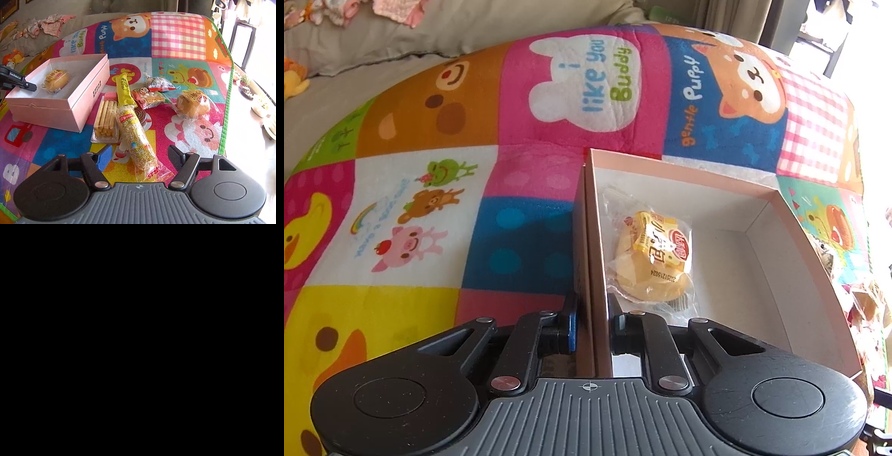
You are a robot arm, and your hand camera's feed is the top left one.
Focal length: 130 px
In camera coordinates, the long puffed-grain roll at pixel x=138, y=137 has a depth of 6.4 in.
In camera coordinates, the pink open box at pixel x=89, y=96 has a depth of 8.6 in.
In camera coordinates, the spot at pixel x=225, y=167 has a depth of 2.8 in.
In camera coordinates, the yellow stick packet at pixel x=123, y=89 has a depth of 9.7 in.
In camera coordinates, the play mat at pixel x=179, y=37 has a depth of 14.4 in.
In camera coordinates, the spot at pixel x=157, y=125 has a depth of 8.8 in.
